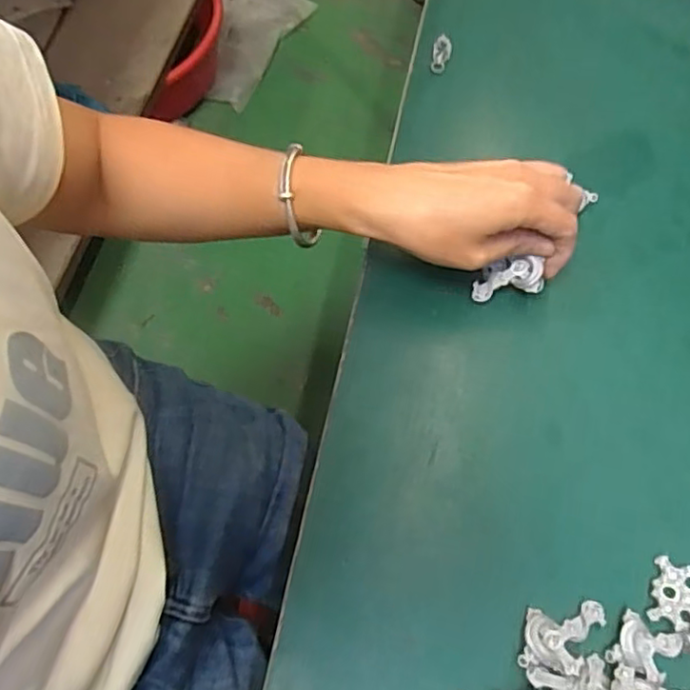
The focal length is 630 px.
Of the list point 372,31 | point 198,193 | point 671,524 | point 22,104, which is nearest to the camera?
point 22,104

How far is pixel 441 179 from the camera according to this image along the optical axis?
34.1cm

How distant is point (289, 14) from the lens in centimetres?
149.3

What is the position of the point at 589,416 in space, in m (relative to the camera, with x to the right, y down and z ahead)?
(0.145, 0.042, 0.373)

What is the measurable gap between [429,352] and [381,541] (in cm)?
11.7

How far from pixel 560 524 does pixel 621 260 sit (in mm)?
180

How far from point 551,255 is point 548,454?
4.60 inches

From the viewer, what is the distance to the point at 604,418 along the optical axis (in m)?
0.372

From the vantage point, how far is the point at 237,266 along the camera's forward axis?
47.10 inches

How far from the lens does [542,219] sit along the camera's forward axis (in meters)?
0.338

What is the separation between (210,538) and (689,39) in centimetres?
51.2

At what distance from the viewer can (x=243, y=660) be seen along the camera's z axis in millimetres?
460

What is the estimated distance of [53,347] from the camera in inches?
11.51

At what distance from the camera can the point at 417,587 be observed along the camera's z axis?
33.3cm

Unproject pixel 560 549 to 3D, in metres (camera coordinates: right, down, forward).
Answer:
(0.116, 0.111, 0.342)

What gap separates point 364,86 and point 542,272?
3.770ft

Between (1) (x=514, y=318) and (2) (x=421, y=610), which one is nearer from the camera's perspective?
(2) (x=421, y=610)

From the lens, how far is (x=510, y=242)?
35.6cm

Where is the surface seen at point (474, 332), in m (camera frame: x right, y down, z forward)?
(0.081, -0.008, 0.395)

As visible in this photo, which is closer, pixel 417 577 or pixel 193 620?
pixel 417 577

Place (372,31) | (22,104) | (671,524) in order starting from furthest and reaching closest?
1. (372,31)
2. (671,524)
3. (22,104)

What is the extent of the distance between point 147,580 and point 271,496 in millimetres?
106

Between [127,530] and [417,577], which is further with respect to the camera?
[127,530]
